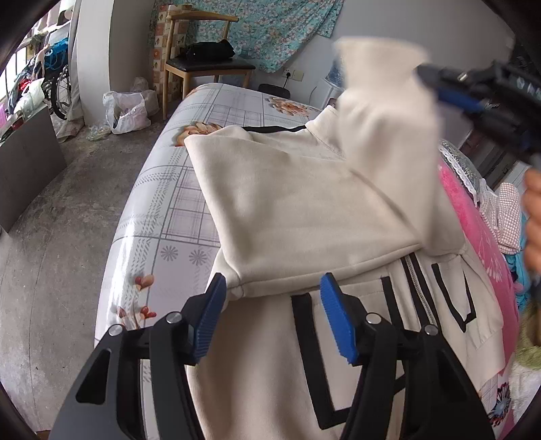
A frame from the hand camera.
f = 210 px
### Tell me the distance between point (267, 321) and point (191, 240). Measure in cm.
Approximately 9.4 centimetres.

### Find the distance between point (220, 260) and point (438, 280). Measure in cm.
Approximately 28.0 centimetres.

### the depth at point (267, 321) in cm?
Approximately 14.6 centimetres.

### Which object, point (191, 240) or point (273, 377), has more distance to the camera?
Point (191, 240).

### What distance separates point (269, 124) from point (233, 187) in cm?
Approximately 19.6 centimetres.

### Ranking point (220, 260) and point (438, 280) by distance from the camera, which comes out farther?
Point (438, 280).

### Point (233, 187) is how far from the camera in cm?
Approximately 20.4 centimetres.

